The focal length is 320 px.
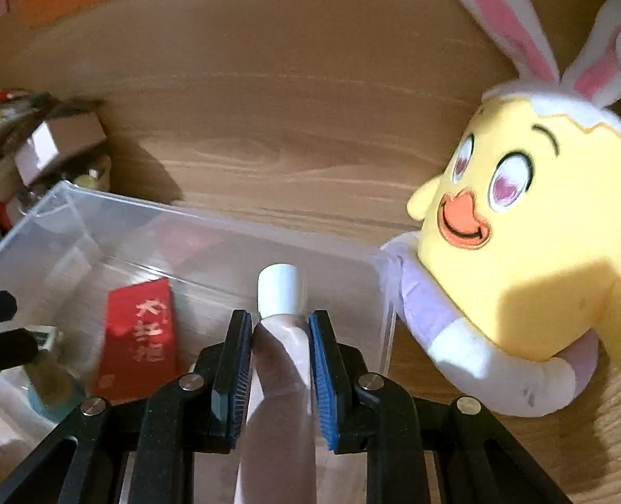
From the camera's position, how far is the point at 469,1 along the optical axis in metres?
0.136

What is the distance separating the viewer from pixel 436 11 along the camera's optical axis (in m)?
0.159

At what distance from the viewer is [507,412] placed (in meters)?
0.117

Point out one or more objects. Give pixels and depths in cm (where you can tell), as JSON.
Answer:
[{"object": "tan eraser", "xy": [45, 377], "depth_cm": 12.6}, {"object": "red packet", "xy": [139, 339], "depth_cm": 18.8}, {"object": "clear plastic bin", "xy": [189, 214]}, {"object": "pale pink tube", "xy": [276, 365], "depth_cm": 10.6}, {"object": "yellow bunny-eared plush", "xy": [537, 229], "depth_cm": 11.4}]

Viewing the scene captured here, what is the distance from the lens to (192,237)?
0.643 ft

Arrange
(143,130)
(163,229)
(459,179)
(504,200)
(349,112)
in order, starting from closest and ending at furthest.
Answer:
(504,200) < (459,179) < (163,229) < (349,112) < (143,130)

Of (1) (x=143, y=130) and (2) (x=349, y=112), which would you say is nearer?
(2) (x=349, y=112)

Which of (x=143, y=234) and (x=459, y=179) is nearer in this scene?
(x=459, y=179)

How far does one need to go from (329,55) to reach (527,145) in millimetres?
149

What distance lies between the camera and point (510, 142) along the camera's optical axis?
125 mm

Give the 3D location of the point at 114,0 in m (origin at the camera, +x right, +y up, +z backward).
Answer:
(-0.154, 0.208, -0.165)

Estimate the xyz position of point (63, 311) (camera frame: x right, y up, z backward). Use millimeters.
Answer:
(-201, -51, -204)

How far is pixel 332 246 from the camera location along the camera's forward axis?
0.588 feet

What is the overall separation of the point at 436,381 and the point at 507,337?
85 millimetres

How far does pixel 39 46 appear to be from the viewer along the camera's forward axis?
0.186 metres

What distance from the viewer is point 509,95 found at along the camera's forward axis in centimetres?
12.8

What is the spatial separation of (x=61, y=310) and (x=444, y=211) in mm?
290

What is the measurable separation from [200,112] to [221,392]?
9.39 inches
